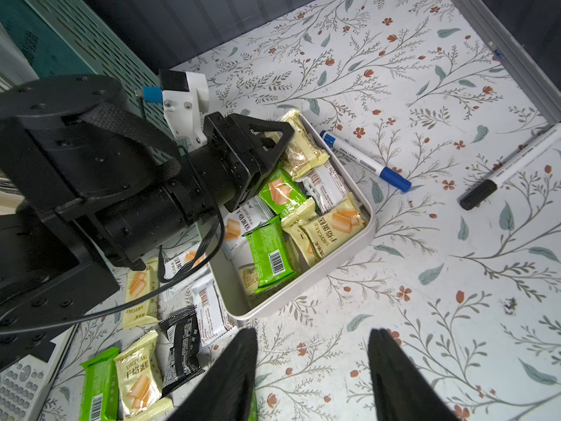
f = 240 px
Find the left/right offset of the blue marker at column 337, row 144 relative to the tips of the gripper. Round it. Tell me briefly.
Maybe 1 inch to the right.

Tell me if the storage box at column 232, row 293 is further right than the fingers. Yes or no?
No

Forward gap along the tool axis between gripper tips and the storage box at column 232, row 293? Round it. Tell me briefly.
6 inches forward.

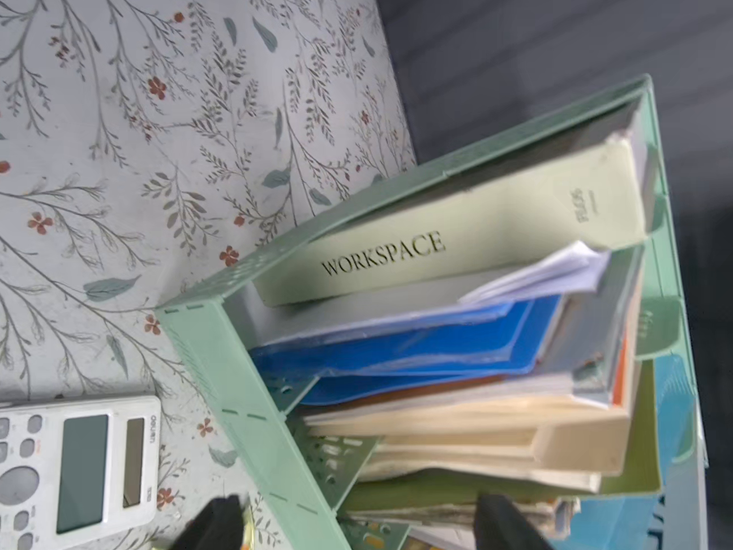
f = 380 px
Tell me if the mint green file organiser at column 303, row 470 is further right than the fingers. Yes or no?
No

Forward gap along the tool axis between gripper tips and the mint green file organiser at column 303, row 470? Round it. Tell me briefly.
4 inches forward.

